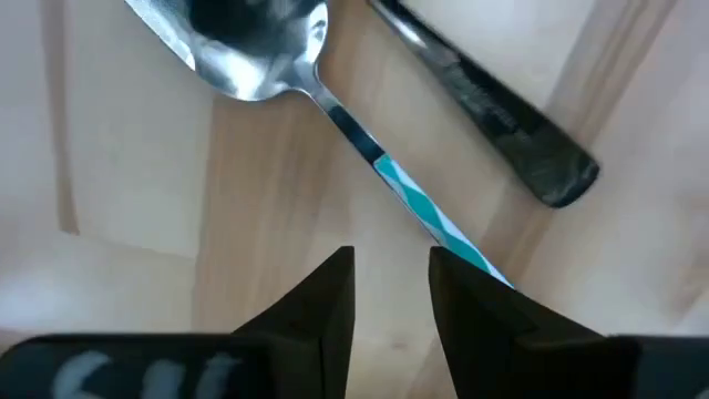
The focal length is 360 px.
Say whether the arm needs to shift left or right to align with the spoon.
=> left
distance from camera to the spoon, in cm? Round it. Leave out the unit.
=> 8
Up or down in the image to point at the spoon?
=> up
